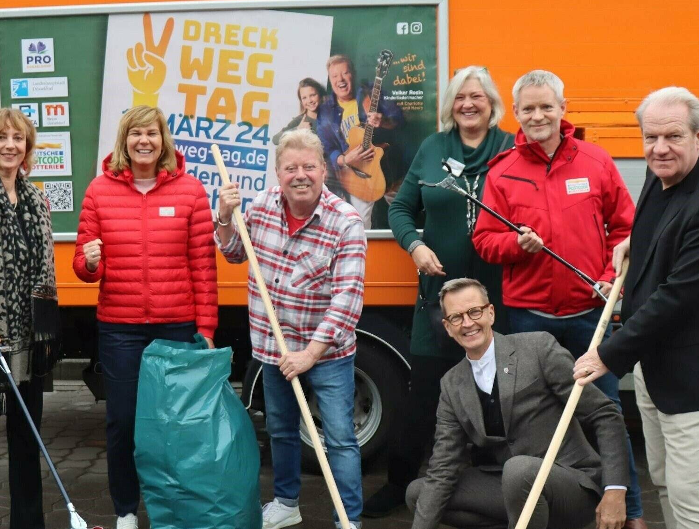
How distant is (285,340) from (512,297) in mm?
952

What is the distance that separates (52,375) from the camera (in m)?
4.74

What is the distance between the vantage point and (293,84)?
4290mm

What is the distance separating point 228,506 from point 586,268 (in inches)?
67.0

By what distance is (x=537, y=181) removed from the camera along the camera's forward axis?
3.56 meters

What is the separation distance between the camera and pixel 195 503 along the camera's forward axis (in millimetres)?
3435

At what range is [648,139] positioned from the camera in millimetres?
2722

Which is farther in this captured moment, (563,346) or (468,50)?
(468,50)

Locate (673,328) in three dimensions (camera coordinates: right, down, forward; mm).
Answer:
(991, 196, 2697)

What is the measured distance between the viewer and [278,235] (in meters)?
3.61

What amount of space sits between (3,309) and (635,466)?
10.4ft

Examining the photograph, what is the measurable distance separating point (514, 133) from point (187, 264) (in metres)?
1.65

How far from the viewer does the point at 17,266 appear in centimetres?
350

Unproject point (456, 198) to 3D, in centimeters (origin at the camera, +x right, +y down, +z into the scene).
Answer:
(46, -28, 380)

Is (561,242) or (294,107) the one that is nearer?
(561,242)

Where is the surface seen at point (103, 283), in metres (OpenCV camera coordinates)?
(-1.03, 0.08, 3.72)

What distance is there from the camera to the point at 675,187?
9.07ft

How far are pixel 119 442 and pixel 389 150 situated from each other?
184cm

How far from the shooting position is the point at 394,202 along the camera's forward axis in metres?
3.99

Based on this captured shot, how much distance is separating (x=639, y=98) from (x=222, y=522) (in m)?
2.67
